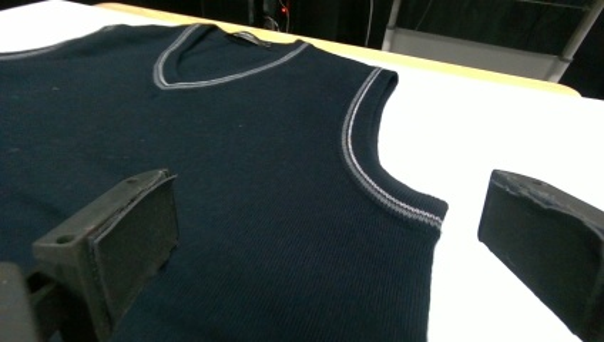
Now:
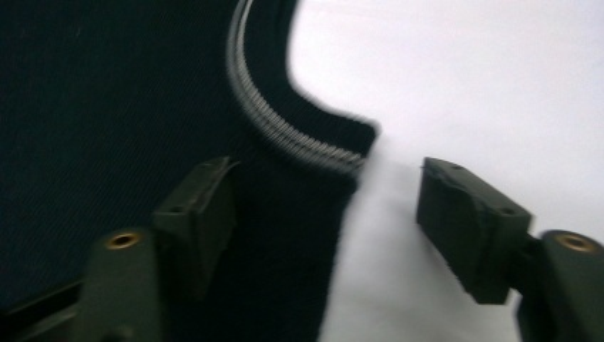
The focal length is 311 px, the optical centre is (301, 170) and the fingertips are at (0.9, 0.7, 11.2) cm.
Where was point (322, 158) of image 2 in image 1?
[418, 216]
